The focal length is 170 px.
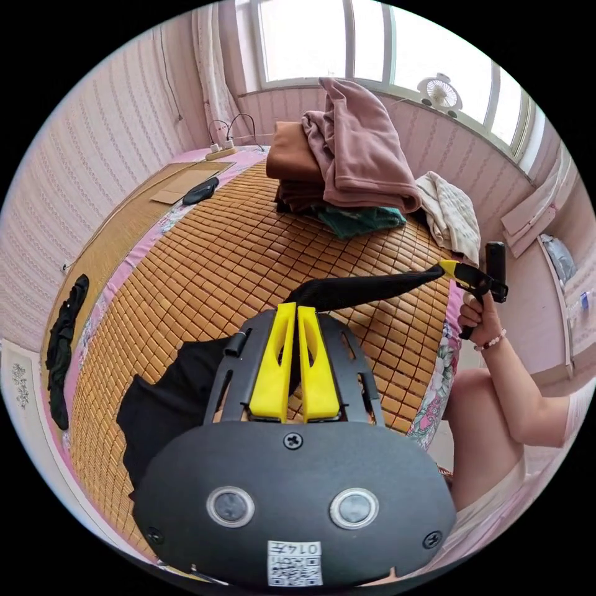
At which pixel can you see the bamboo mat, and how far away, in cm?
[217,248], 42.7 cm

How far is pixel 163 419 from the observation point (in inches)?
9.68

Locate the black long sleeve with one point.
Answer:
(366, 288)

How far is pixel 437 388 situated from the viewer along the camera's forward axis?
26.3cm

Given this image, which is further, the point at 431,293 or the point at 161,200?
the point at 161,200

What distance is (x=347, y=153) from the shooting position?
0.247 meters

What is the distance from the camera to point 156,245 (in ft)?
1.518

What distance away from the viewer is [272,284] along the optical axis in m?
0.369

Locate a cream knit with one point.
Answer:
[450, 214]

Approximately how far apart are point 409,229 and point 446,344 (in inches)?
13.13

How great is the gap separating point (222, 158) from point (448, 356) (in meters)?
1.331

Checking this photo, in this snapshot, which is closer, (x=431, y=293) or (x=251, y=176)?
(x=431, y=293)

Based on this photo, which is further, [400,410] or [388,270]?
[388,270]

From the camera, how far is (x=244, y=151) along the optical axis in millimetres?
766

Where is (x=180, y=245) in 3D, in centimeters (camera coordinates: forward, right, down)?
(44.8, -37.0, -18.1)

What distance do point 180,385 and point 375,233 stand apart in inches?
22.77

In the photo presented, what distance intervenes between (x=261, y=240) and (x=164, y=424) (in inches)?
19.02

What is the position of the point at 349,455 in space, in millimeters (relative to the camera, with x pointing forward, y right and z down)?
(41, 16, 47)

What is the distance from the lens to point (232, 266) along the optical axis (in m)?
0.399

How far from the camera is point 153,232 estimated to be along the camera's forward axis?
0.501m
